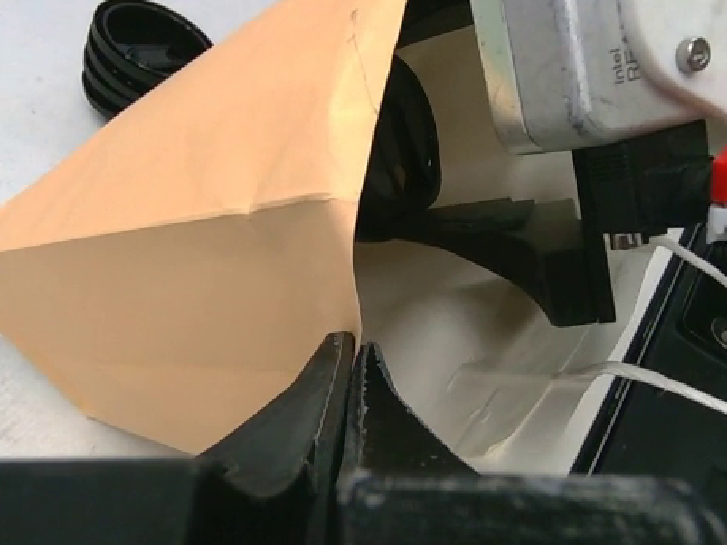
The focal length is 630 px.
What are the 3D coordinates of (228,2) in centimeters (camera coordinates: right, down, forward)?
(-13.0, -26.0, 60.3)

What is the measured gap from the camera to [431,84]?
28.1 cm

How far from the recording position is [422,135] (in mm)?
287

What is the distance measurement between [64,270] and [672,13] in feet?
0.636

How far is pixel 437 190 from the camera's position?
29.3 cm

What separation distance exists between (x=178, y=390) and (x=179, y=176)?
9.0 centimetres

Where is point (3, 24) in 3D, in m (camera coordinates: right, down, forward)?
(-0.299, -0.206, 0.521)

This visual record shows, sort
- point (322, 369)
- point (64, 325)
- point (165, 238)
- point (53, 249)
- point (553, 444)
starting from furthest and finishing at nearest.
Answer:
1. point (553, 444)
2. point (64, 325)
3. point (53, 249)
4. point (165, 238)
5. point (322, 369)

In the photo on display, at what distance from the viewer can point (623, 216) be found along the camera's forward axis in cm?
11.4

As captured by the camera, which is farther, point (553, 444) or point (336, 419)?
point (553, 444)

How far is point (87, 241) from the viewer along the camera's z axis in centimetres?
19.1

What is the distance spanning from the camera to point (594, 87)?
0.099 metres

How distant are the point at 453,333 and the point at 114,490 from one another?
379 millimetres

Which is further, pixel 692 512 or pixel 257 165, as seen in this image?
pixel 257 165

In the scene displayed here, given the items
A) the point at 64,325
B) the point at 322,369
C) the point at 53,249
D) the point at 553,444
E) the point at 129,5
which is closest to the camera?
the point at 322,369

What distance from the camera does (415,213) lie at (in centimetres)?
28.5

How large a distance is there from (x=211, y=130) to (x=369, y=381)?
0.301 feet

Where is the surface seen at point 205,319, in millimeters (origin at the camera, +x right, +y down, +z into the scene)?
(-46, 14, 181)

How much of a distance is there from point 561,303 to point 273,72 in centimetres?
10.2

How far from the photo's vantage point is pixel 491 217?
229 millimetres

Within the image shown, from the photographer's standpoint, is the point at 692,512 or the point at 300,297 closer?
the point at 692,512

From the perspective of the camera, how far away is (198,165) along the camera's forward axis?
0.543 ft
